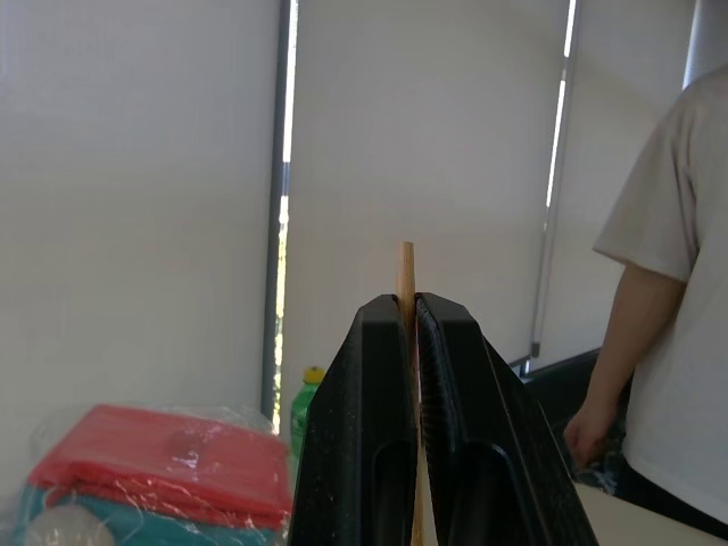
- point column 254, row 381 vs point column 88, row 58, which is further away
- Point column 254, row 381
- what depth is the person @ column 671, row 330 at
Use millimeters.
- Approximately 725 millimetres
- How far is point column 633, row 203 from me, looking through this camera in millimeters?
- Approximately 743 millimetres
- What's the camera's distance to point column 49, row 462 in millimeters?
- Approximately 373 millimetres
